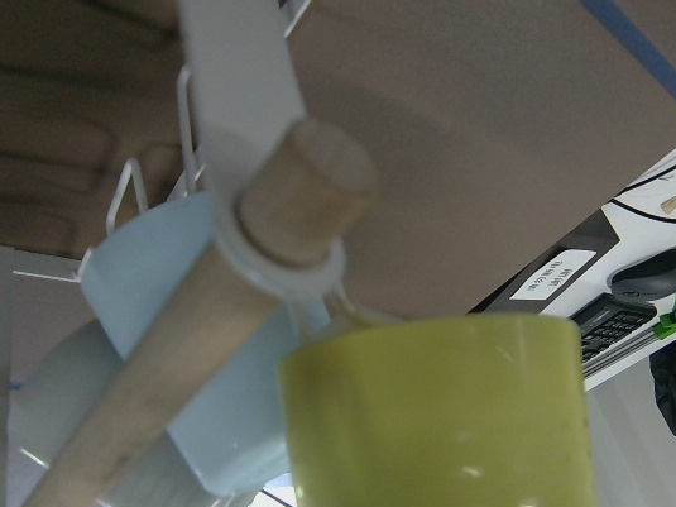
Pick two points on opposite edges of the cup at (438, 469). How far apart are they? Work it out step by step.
Actual size ~ 6.5 cm
Opposite edges: (294, 484), (589, 455)
Size in the image = sqrt((589 - 294)**2 + (484 - 455)**2) = 296 px
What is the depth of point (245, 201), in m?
0.075
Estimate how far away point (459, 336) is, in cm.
11.0
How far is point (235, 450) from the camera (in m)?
0.171
